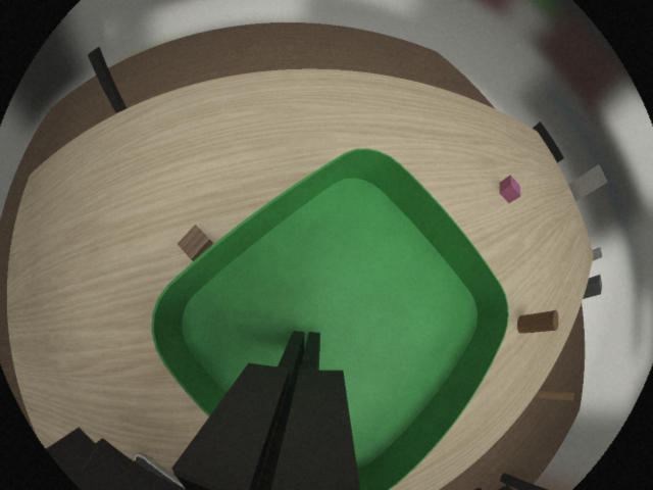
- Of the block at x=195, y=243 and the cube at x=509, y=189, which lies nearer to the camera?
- Looks like the block.
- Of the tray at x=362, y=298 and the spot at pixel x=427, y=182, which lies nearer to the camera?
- Looks like the tray at x=362, y=298.
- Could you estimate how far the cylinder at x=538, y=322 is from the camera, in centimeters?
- Around 16.6 centimeters.
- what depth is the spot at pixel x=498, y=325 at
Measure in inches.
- Roughly 6.0 inches.
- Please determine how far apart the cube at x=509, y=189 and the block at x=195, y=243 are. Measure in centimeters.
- ~41.7 centimeters
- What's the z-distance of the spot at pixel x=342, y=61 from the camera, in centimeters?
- It's about 193.5 centimeters away.
